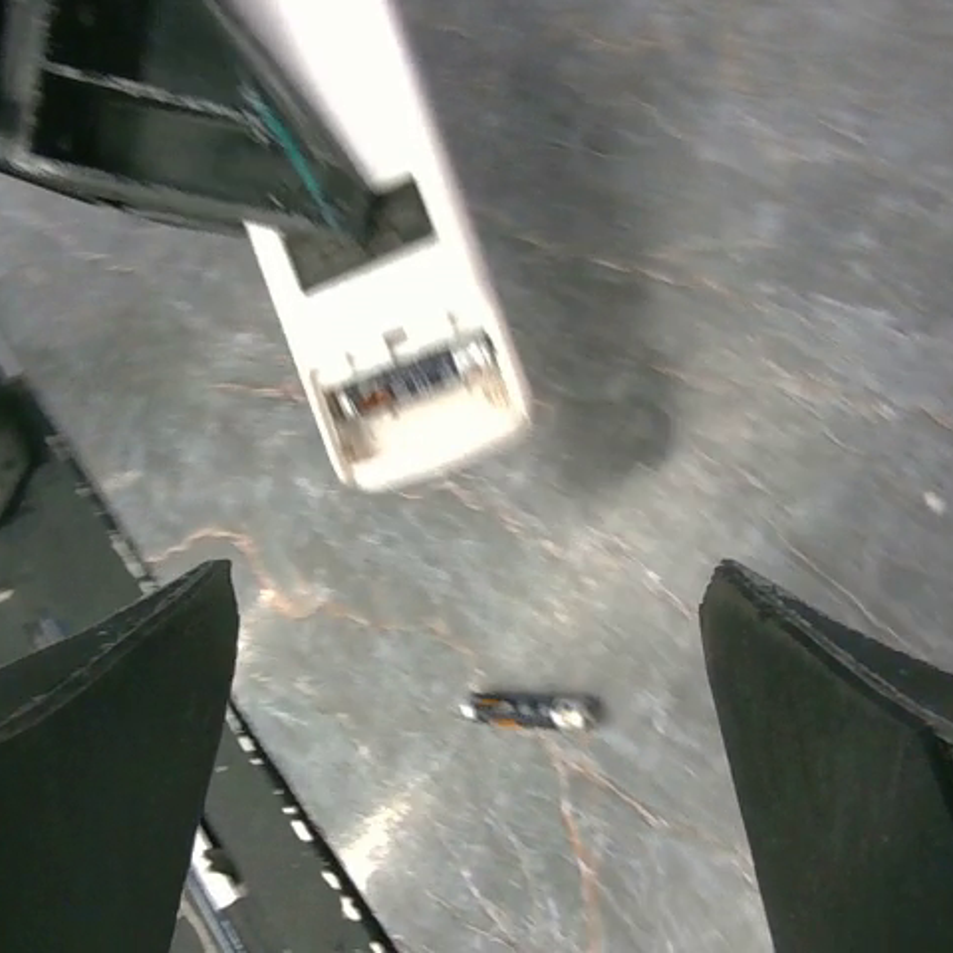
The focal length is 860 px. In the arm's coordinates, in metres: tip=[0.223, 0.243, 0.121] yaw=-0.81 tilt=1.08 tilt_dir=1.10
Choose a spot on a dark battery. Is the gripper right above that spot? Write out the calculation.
Dark battery: at (509, 709)
Where the gripper would land: (684, 569)
Error right in the image ≈ -0.058 m
Error up in the image ≈ -0.045 m
Image right, in the arm's axes = (cos(yaw), sin(yaw)) = (cos(-0.81), sin(-0.81)) = (0.689, -0.724)
Image up, in the arm's axes = (-sin(yaw), cos(yaw)) = (0.724, 0.689)
Move = error right × image right + error up × image up = -0.058 × (0.689, -0.724) + (-0.045) × (0.724, 0.689) = (-0.073, 0.011) m
Target = tip + move = (0.223, 0.243) + (-0.073, 0.011) = (0.150, 0.254) m
Distance to move = √((-0.073)² + 0.011²) = 0.074 m
Lined up (within 0.02 m)? 0.074 ≥ 0.02, so no
